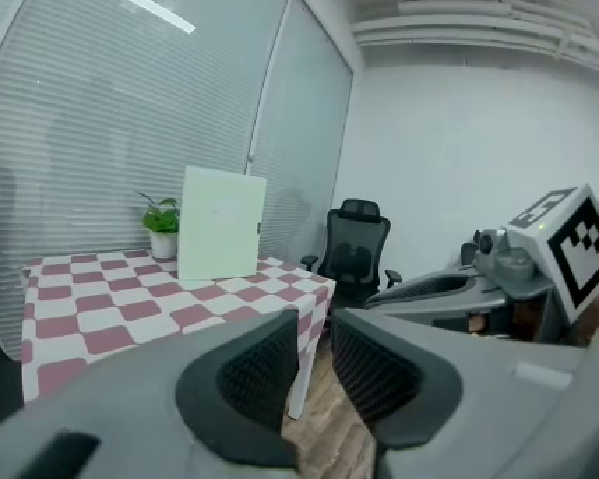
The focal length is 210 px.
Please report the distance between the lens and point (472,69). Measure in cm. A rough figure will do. 131 cm.
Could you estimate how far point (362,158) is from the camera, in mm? 1864 mm.
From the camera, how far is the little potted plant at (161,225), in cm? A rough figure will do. 65 cm.
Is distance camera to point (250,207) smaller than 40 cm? No.
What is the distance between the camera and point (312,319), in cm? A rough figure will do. 65 cm.
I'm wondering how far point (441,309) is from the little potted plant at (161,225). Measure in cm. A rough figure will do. 78 cm.
